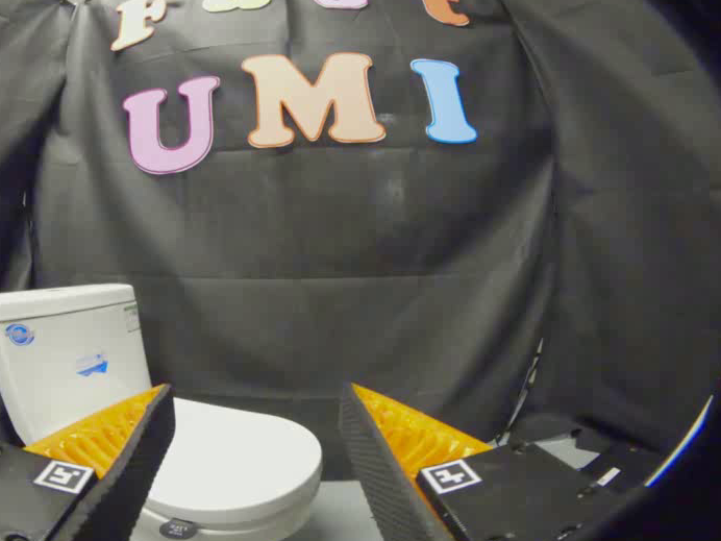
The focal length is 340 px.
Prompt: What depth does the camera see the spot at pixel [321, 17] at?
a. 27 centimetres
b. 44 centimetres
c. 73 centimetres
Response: c. 73 centimetres

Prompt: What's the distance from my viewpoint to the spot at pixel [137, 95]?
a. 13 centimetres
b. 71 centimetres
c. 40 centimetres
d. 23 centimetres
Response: b. 71 centimetres

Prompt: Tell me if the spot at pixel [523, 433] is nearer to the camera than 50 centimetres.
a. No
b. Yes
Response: a. No

